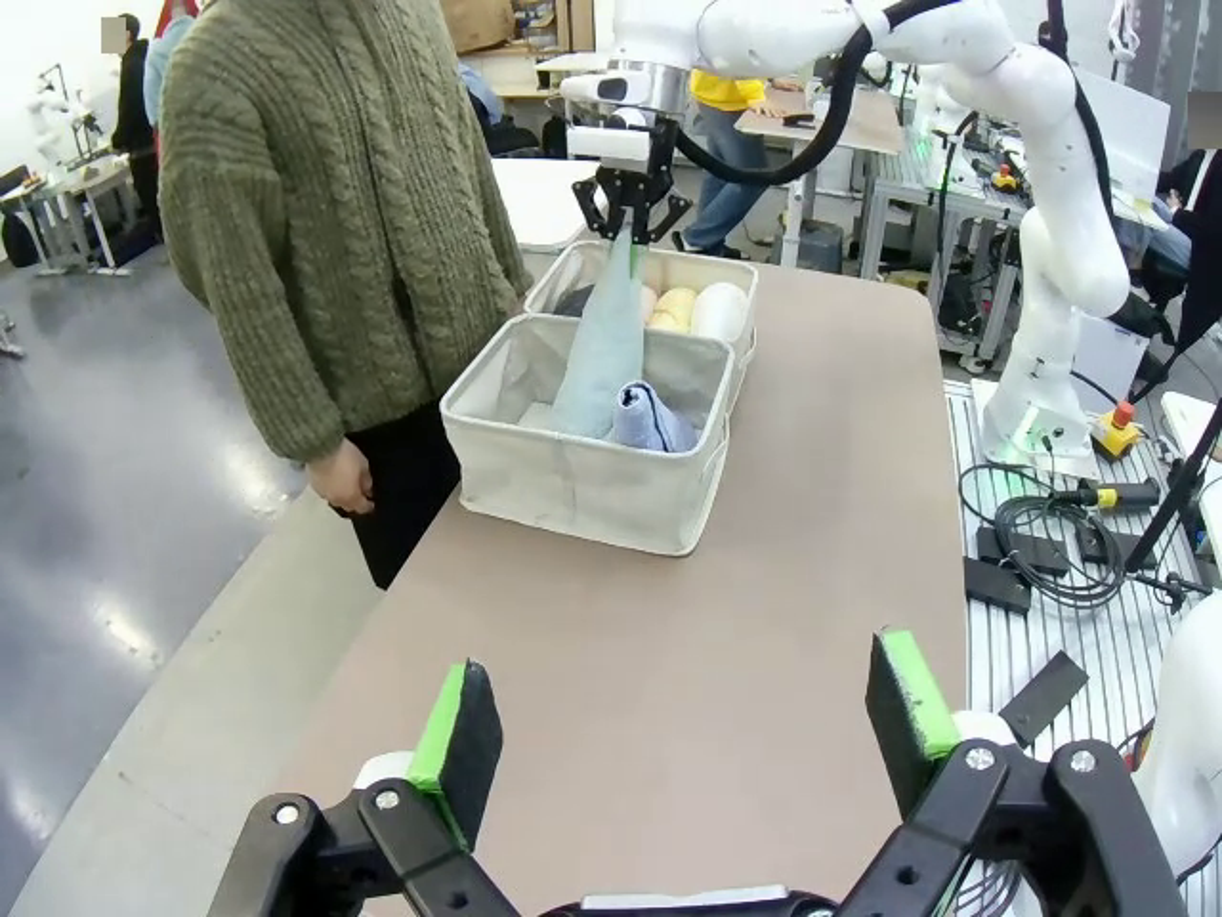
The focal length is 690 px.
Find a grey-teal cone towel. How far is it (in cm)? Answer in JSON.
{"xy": [604, 341], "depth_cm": 72.0}
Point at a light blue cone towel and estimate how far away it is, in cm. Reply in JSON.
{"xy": [650, 413], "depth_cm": 64.2}
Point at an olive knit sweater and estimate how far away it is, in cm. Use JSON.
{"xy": [335, 209], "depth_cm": 69.4}
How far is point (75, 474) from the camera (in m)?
2.226
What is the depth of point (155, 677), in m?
1.568
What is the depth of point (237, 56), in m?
0.548
